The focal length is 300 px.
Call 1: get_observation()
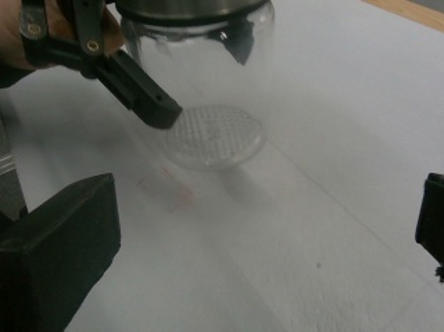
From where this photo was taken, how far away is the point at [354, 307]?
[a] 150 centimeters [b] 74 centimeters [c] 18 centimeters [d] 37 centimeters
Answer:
c
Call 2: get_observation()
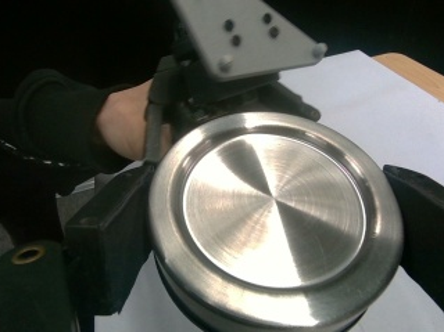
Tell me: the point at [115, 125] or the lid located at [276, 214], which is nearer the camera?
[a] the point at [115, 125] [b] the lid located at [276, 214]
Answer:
b
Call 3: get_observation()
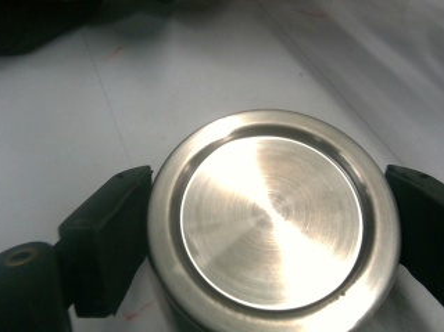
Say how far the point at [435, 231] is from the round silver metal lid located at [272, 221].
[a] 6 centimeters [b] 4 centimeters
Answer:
b
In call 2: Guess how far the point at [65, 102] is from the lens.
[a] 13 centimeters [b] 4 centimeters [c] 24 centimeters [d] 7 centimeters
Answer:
c
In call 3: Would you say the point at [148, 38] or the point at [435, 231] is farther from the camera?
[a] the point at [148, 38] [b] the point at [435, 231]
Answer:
a
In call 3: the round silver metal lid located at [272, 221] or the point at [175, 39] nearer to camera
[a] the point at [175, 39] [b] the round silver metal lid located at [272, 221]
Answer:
b
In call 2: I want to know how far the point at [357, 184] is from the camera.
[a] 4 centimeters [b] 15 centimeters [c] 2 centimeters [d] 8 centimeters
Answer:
d
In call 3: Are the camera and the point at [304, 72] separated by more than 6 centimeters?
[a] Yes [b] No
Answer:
a
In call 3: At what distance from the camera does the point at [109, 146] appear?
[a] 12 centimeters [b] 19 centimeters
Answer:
a
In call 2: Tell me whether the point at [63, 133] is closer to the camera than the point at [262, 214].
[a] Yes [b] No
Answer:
b
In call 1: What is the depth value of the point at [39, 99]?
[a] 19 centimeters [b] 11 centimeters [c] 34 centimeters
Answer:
c
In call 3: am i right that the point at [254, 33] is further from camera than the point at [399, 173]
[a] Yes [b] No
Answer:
a
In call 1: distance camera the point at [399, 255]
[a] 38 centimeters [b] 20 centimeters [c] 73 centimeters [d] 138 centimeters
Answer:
b
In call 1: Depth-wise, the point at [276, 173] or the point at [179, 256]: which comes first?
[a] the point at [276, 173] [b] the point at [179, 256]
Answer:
b
